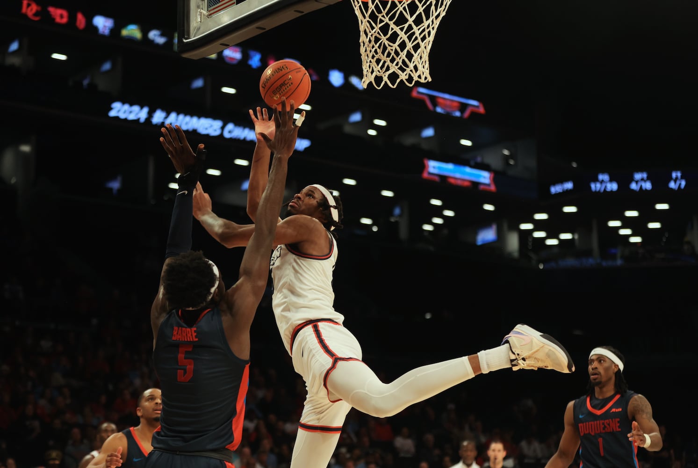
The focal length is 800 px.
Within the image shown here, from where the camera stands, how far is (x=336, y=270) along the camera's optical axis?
85.8ft

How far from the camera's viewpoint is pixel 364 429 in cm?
1595

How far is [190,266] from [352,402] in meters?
1.85

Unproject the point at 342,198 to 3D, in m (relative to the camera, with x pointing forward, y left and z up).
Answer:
(29.44, 0.24, 1.31)

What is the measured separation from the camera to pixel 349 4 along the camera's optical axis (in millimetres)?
22844

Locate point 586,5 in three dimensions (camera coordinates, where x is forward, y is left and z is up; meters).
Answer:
(21.27, -6.27, 6.03)

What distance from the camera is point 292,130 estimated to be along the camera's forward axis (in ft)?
13.9

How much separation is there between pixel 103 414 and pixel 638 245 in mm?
23738

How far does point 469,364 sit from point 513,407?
1840 cm

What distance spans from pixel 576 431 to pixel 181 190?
176 inches

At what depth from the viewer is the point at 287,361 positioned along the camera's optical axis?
1986 centimetres

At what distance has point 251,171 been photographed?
19.4 ft

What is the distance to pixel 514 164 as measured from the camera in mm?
31969

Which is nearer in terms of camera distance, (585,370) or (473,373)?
(473,373)

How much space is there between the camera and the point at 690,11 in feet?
68.1

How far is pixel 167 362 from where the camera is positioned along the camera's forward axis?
11.4 feet

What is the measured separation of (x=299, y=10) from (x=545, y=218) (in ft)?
91.3

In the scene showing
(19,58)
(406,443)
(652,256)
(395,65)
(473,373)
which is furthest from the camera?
(652,256)

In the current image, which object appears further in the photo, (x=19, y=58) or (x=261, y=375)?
(x=19, y=58)

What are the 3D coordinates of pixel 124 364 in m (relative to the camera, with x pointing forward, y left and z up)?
(14.95, 4.18, -2.42)

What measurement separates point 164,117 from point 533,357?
734 inches

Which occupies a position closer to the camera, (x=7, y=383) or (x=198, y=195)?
(x=198, y=195)

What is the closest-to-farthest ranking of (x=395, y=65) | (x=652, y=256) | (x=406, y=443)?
(x=395, y=65) → (x=406, y=443) → (x=652, y=256)
